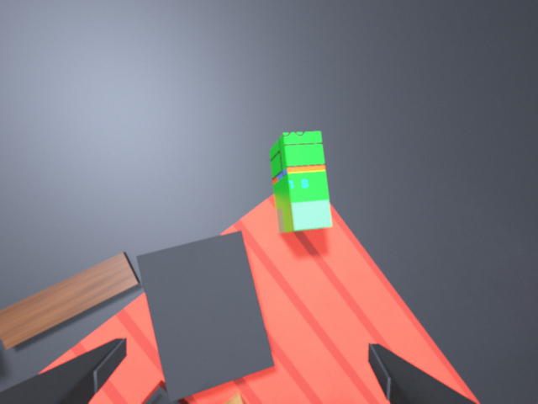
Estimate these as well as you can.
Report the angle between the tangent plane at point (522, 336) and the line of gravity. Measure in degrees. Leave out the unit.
90
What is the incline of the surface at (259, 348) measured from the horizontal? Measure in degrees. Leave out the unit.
0
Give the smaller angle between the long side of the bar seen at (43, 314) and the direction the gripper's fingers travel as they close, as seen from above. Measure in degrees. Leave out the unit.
28
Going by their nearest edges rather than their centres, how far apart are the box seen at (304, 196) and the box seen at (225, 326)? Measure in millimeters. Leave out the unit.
41
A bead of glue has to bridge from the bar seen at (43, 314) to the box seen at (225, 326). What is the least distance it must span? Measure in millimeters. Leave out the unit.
7
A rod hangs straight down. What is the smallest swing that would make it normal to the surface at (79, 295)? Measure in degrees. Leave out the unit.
0
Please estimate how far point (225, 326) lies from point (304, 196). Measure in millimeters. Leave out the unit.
132
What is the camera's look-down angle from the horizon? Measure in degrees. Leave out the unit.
76
